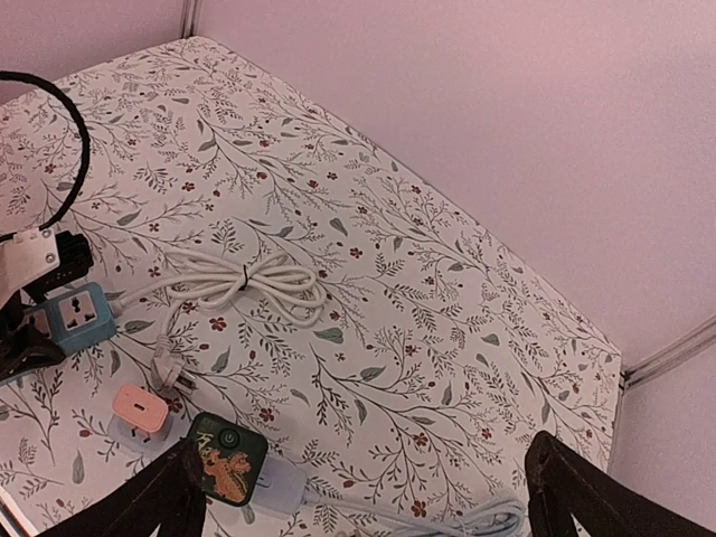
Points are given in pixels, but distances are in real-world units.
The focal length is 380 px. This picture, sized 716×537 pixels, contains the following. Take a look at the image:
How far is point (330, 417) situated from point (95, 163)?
0.439 m

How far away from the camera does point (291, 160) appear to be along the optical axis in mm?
551

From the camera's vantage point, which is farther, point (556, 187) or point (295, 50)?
point (295, 50)

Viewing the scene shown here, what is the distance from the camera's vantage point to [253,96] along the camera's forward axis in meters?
0.616

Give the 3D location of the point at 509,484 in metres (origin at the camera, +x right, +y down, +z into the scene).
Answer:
(0.174, 0.256, 0.371)

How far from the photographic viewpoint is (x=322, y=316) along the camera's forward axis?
41.9cm

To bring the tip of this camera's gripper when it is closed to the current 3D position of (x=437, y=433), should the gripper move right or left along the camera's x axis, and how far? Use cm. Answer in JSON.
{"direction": "right", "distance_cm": 8.4}

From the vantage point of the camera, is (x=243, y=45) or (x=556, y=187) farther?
(x=243, y=45)

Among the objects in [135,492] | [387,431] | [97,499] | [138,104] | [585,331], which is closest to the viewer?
[135,492]

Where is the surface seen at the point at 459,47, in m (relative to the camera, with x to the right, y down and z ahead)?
(0.143, -0.315, 0.477)

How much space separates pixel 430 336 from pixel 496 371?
10.4cm

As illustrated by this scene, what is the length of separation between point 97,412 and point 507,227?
0.619 m

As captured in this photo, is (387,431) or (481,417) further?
(481,417)

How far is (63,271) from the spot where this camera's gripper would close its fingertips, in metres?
0.255

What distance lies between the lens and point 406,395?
39.9 cm

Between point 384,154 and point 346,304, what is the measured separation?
1.051 feet

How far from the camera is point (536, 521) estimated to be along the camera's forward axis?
79 millimetres

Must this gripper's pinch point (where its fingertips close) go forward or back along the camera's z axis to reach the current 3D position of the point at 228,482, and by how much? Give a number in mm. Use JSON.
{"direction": "forward", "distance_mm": 123}

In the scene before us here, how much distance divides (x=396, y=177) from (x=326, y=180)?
0.130 m

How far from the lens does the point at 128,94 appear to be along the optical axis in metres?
0.513

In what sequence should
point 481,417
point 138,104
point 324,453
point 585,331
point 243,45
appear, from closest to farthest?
point 324,453, point 481,417, point 138,104, point 585,331, point 243,45

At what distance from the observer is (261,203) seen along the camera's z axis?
0.481m

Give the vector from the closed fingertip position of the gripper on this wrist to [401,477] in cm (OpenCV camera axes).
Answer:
(4.0, 15.9, 24.8)

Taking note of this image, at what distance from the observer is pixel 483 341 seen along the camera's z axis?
0.482 meters

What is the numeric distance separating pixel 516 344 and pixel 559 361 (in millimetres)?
92

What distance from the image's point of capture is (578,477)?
65 millimetres

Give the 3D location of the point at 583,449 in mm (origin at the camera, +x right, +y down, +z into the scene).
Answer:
(317, 261, 435)
